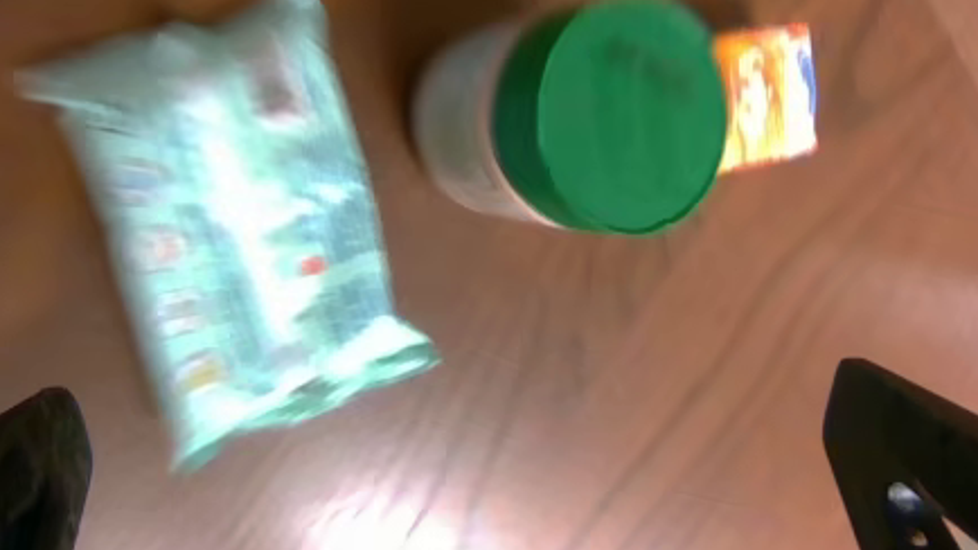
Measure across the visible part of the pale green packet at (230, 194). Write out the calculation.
Real size ≈ 13.6 cm
Endpoints: (162, 27), (319, 413)
Size in the image = √((319 − 162)² + (413 − 27)²) = 417 px
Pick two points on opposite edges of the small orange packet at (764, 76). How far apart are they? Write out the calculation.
Real size ≈ 5.5 cm
Endpoints: (762, 27), (770, 162)
Size in the image = √((770 − 762)² + (162 − 27)²) = 135 px
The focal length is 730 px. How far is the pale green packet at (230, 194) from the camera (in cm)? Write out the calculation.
Distance = focal length × real size ÷ size in the image = 730 × 13.6 ÷ 417 = 23.8 cm
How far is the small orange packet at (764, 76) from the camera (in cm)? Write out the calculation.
Distance = focal length × real size ÷ size in the image = 730 × 5.5 ÷ 135 = 29.7 cm
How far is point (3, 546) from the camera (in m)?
0.078
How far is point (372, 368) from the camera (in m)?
0.255
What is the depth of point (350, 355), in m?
0.246
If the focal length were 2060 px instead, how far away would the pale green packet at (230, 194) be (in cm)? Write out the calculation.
Distance = focal length × real size ÷ size in the image = 2060 × 13.6 ÷ 417 = 67.2 cm
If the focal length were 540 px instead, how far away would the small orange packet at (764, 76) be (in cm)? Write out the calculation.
Distance = focal length × real size ÷ size in the image = 540 × 5.5 ÷ 135 = 22.0 cm
